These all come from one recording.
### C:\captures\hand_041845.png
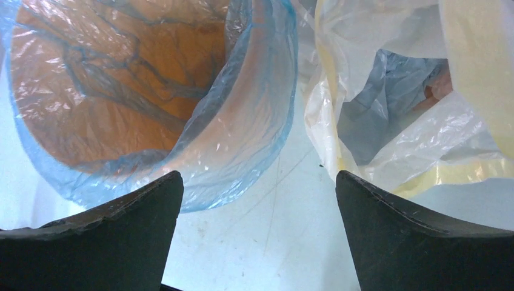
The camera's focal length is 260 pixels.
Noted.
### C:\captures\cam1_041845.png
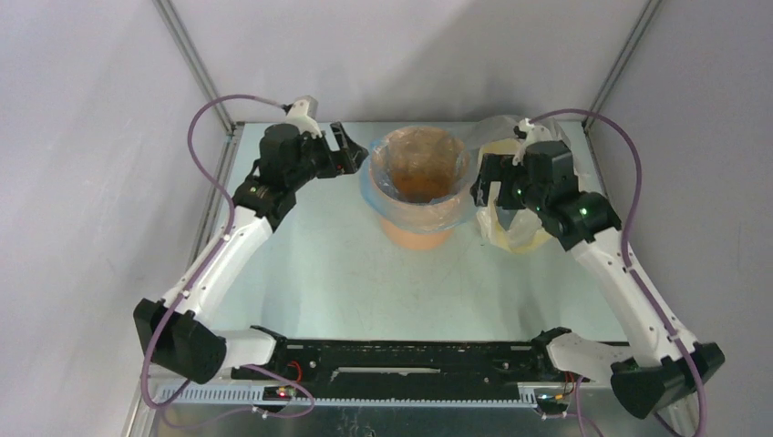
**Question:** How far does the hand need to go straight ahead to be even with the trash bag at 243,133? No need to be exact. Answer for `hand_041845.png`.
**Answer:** 2 inches.

